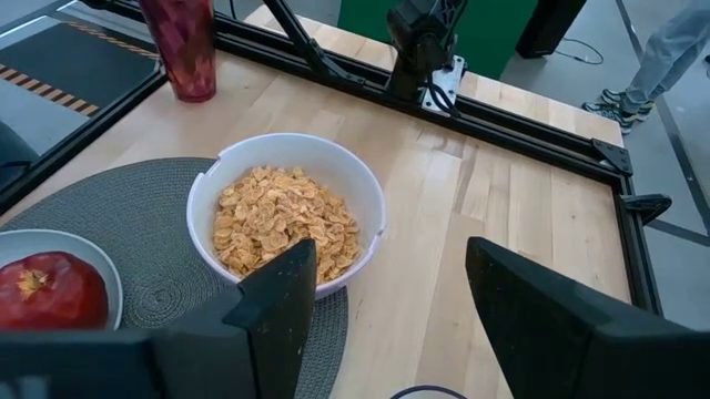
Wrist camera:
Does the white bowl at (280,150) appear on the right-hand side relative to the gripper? No
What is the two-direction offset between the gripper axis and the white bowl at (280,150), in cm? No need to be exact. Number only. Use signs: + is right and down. (-9, 4)
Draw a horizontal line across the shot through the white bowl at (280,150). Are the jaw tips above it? No
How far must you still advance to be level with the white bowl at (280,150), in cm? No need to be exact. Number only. 30
